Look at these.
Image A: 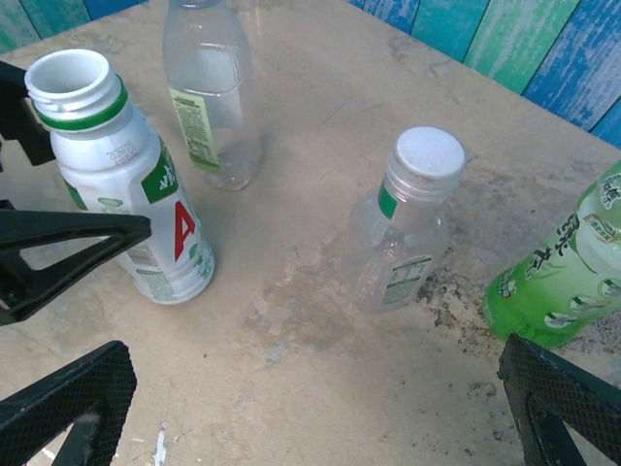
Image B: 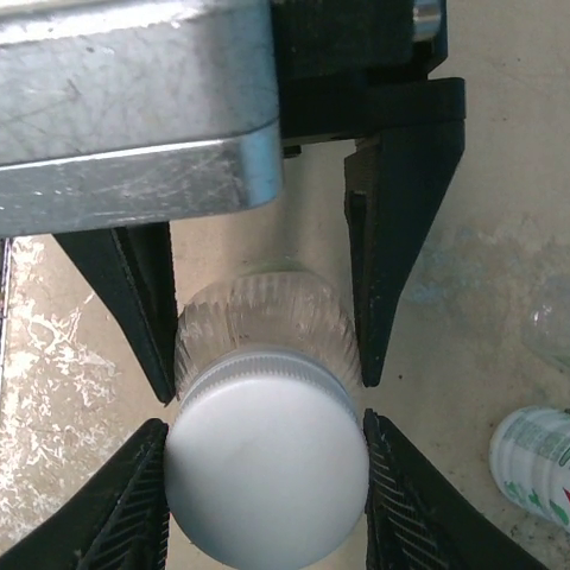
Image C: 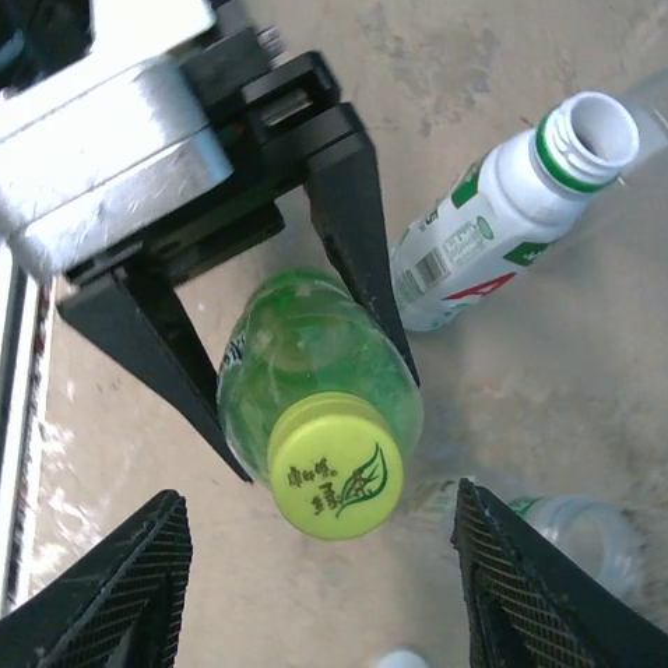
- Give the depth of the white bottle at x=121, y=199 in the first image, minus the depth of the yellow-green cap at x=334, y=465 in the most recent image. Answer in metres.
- 0.089 meters
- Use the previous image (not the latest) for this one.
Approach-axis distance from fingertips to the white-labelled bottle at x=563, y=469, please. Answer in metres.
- 0.105 meters
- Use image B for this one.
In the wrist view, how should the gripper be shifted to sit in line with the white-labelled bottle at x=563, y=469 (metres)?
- 0.160 meters to the right, 0.130 meters down
